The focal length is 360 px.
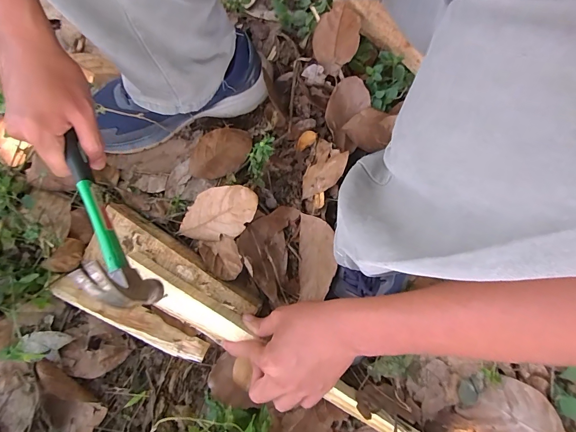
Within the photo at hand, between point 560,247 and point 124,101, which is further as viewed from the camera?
point 124,101

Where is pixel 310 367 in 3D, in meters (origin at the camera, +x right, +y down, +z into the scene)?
(0.021, 0.145, 0.344)

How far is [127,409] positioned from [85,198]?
0.261m

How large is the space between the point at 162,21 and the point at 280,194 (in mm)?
259

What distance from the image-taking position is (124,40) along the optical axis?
13.13 inches

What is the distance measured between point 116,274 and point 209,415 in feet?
0.744

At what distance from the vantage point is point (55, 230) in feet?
1.432

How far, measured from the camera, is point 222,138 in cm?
50.2

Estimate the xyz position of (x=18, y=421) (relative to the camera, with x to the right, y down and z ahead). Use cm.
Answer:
(-30.8, 23.5, 38.4)

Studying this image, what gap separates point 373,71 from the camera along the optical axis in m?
0.520

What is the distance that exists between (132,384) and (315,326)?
23.9 cm

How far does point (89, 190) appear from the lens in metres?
0.317

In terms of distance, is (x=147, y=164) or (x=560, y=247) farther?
(x=147, y=164)

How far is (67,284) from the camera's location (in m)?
0.424

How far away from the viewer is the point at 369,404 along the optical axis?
392 mm

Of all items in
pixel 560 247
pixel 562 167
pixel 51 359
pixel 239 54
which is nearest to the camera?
pixel 562 167

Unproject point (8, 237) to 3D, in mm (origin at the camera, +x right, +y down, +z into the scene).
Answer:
(-365, 27, 437)

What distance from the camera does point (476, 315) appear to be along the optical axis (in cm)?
25.8

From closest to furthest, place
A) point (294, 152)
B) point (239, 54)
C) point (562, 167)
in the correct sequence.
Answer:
point (562, 167)
point (239, 54)
point (294, 152)

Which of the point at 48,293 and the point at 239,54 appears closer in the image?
the point at 48,293

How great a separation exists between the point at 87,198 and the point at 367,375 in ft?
1.173

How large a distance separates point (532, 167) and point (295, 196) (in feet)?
1.319

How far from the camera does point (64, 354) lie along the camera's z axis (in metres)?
0.410
